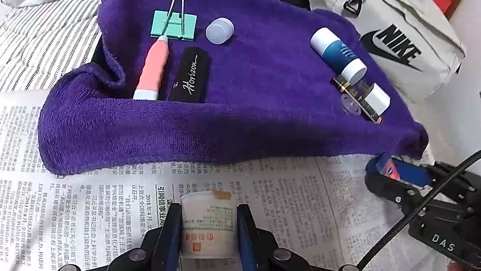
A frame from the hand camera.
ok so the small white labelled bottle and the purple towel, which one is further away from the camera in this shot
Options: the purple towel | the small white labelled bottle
the purple towel
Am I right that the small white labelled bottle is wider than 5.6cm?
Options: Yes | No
No
